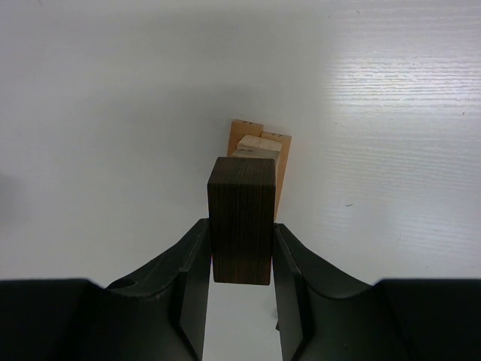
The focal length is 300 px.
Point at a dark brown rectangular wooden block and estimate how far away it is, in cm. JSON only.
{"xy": [241, 186], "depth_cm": 12.4}
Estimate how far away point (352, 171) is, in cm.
24.5
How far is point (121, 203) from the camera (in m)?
0.305
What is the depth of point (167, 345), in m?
0.066
